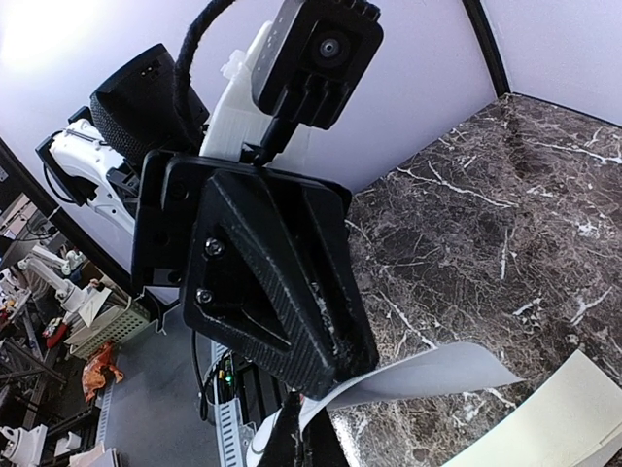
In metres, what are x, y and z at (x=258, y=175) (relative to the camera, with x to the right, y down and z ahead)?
(-0.016, -0.021, 0.120)

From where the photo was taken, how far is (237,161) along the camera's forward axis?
146 mm

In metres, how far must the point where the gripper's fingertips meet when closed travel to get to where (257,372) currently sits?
0.425

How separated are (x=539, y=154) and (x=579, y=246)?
0.706 feet

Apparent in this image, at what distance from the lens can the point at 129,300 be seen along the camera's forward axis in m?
0.723

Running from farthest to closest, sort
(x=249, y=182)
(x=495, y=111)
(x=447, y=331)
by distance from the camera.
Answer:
1. (x=495, y=111)
2. (x=447, y=331)
3. (x=249, y=182)

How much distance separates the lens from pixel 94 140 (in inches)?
12.14

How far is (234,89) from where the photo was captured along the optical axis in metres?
0.129

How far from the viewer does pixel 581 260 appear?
0.306 meters

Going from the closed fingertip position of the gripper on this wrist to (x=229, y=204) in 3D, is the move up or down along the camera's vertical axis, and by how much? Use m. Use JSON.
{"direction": "up", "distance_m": 0.061}

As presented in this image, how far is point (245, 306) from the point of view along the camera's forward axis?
12.9 centimetres

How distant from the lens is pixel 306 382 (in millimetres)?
83

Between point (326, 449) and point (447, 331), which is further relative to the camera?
point (447, 331)

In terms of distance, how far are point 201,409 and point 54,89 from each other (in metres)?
0.636

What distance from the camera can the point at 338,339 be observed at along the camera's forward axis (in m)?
0.094

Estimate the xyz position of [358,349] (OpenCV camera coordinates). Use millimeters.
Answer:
(15, 32, 87)

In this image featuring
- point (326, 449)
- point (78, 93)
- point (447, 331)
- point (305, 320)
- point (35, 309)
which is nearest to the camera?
point (326, 449)

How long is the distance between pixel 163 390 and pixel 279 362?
590 mm

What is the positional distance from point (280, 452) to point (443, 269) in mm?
418

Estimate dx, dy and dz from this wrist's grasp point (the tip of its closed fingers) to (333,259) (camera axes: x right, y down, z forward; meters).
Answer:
(0.010, -0.044, 0.013)

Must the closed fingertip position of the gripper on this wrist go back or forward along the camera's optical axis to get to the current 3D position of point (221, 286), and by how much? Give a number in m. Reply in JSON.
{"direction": "forward", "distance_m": 0.031}

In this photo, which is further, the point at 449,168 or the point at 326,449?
the point at 449,168

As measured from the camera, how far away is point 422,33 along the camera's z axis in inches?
23.15

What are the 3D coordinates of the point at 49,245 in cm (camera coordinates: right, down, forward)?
(-71.7, 3.2, 75.9)

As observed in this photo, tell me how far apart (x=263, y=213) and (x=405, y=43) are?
2.171 feet

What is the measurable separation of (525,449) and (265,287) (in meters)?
0.311

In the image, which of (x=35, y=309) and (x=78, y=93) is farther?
(x=35, y=309)
